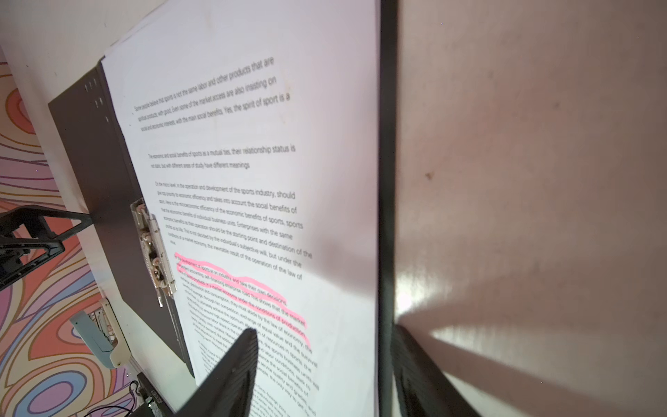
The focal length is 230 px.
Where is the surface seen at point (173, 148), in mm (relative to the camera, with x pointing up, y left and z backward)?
(37, 99, -156)

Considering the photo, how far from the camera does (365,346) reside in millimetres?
109

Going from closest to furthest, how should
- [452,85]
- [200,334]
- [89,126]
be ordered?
1. [452,85]
2. [200,334]
3. [89,126]

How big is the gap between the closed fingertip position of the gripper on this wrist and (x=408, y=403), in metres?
0.036

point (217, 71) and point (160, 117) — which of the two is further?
point (160, 117)

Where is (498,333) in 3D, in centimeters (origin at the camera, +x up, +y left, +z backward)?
(-3.7, -5.6, -7.4)

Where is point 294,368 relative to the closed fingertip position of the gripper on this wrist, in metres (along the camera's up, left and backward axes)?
(-0.045, 0.017, -0.055)

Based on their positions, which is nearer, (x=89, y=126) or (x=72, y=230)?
(x=89, y=126)

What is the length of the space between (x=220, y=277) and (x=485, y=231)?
0.164 metres

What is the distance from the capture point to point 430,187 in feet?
0.242

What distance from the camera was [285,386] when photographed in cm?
16.2

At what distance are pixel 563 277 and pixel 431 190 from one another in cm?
3.8

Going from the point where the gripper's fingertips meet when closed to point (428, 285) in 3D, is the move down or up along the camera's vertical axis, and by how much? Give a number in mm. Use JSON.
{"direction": "up", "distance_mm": 25}

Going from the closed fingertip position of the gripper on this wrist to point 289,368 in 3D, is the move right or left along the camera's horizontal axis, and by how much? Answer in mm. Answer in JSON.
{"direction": "left", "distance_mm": 21}

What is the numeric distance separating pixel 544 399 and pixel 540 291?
0.035m

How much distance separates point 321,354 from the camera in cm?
12.9

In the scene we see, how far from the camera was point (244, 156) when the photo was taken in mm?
117

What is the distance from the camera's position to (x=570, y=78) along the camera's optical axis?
50 mm

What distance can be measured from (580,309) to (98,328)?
780 millimetres

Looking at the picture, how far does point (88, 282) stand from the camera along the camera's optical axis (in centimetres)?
61.4

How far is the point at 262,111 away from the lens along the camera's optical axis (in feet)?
0.335

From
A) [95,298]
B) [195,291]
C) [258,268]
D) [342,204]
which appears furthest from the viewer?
[95,298]

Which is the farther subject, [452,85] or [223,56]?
[223,56]

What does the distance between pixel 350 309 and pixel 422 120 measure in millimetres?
80

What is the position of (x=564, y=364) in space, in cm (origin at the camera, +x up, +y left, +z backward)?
(-4.2, -6.9, -6.6)

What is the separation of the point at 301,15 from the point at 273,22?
0.045 feet

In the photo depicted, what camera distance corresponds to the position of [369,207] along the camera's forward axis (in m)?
0.088
